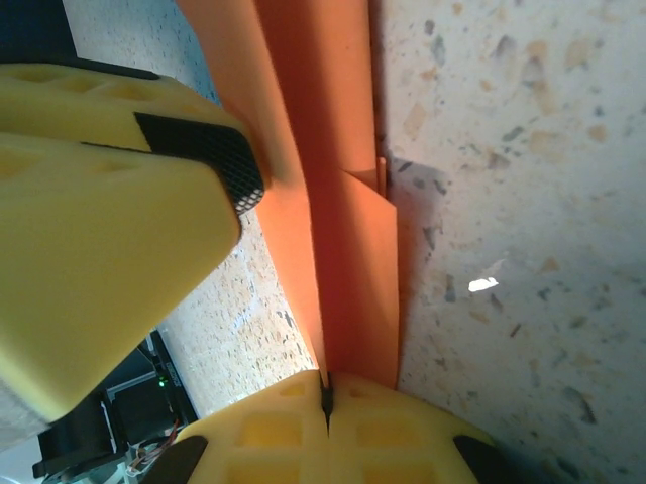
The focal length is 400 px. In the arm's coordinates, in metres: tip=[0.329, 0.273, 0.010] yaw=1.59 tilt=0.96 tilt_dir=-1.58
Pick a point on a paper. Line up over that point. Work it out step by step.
Paper: pixel (348, 232)
Spot straight below the gripper: (352, 380)
Offset right in the picture ~ 0.005 m
Offset up in the picture ~ 0.042 m
Picture right, in the arm's axes = (cos(yaw), sin(yaw)) = (cos(1.59), sin(1.59)) = (-0.019, 1.000)
Picture up, in the arm's axes = (-sin(yaw), cos(yaw)) = (-1.000, -0.019)
Move = offset right * picture right + offset up * picture up = 0.005 * (-0.019, 1.000) + 0.042 * (-1.000, -0.019) = (-0.042, 0.004) m
Target = tip + move = (0.329, 0.273) + (-0.042, 0.004) = (0.287, 0.277) m
Length of the move = sqrt((-0.042)**2 + 0.004**2) = 0.042 m
Lined up before moving (within 0.02 m)? 0.042 >= 0.02, so no
